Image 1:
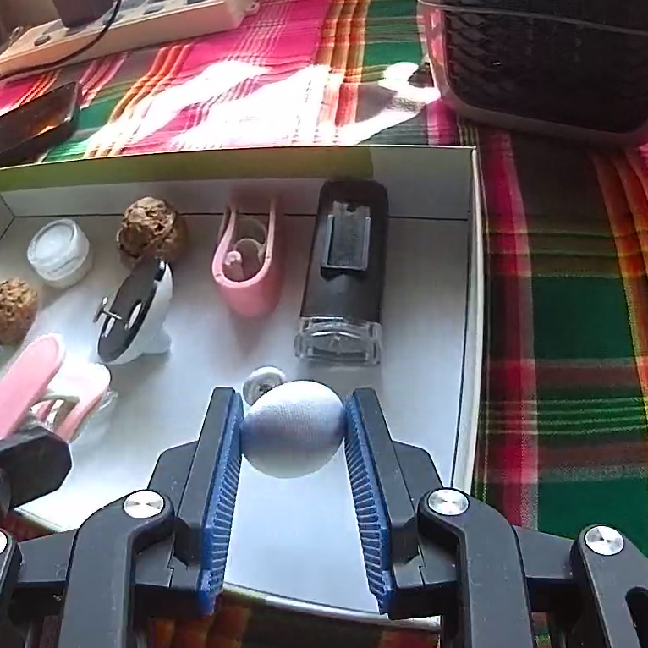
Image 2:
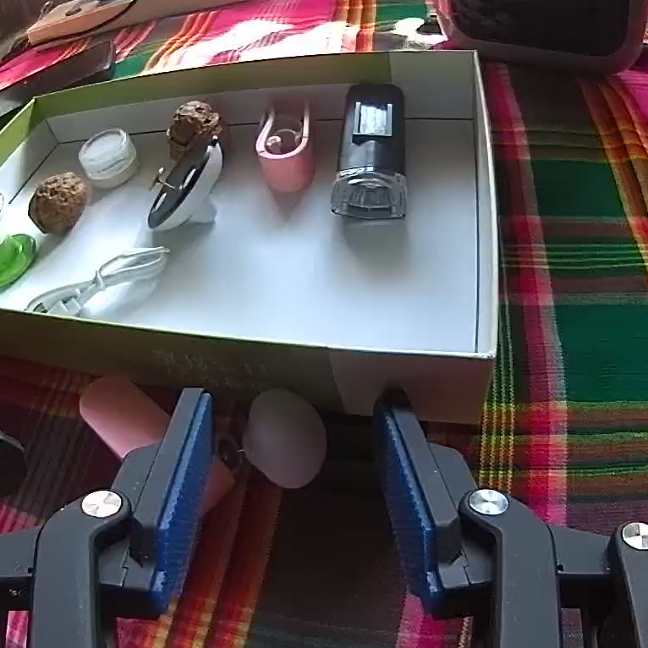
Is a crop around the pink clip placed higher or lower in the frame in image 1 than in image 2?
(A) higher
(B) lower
(B) lower
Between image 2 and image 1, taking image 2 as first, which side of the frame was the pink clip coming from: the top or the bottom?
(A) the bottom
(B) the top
(B) the top
